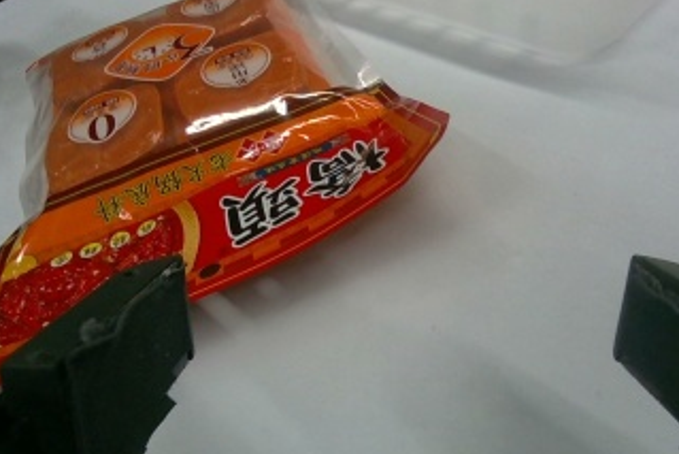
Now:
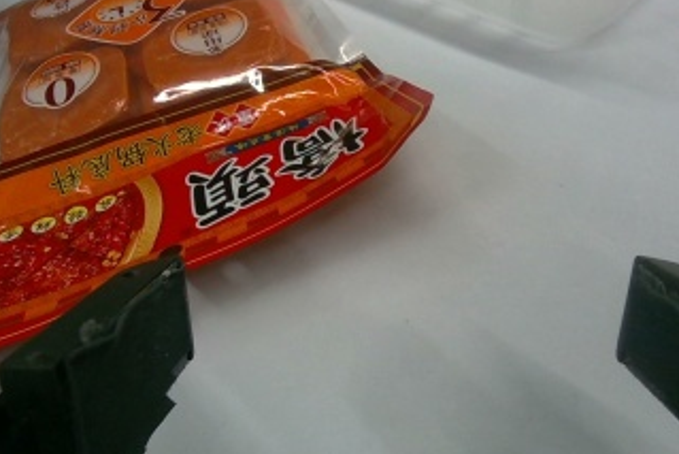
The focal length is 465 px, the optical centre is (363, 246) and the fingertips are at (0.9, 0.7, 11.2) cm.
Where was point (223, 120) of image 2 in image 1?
[251, 147]
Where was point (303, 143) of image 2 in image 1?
[328, 165]
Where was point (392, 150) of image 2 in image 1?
[413, 167]
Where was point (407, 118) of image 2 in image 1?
[425, 137]
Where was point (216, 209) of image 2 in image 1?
[250, 229]
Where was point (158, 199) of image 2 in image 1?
[195, 222]
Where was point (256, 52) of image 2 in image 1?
[280, 82]
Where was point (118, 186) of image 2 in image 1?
[157, 212]
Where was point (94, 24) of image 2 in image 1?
[130, 64]
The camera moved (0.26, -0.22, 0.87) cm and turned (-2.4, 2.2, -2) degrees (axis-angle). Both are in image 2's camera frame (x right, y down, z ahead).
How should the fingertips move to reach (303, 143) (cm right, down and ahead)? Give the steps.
In image 1: (328, 165)
Lens distortion: small
With the camera's turn undone = (328, 165) rotated by (2.4, -2.2, 2) degrees = (313, 143)
Parallax in x = 313 - 303 = 10 px
Pixels from centre = 313 - 363 = -50 px
Depth = (focal length * move right - pixels from centre * move ahead) / parallax = (465 * 0.26 - (-50) * 0.87) / 10 = (120.9 - (-43.5)) / 10 = 164.4 / 10 = 16.4 cm
Right of the camera = (x - centre x) * depth / focal length = (303 - 363) * 16.4 / 465 = -2.1 cm
Down from the camera = (y - centre y) * depth / focal length = (143 - 246) * 16.4 / 465 = -3.6 cm
From the fingertips = (right, down, depth) - fingertips = (-2.1, -3.6, 16.4) - (0.9, 0.7, 11.2) = (-3.0, -4.3, 5.2) cm
Would closing now pinch that exact spot? no
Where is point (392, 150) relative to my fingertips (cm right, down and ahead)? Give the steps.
In image 1: (413, 167)
Lens distortion: small
With the camera's turn undone = (413, 167) rotated by (2.4, -2.2, 2) degrees = (398, 149)
Parallax in x = 398 - 392 = 6 px, too small to triangulate
Depth ~ 16.1 cm
Right of the camera = (x - centre x) * depth / focal length = (392 - 363) * 16.1 / 465 = 1.0 cm
Down from the camera = (y - centre y) * depth / focal length = (150 - 246) * 16.1 / 465 = -3.3 cm
From the fingertips = (right, down, depth) - fingertips = (1.0, -3.3, 16.1) - (0.9, 0.7, 11.2) = (0.1, -4.0, 4.9) cm
Would closing now pinch that exact spot? no
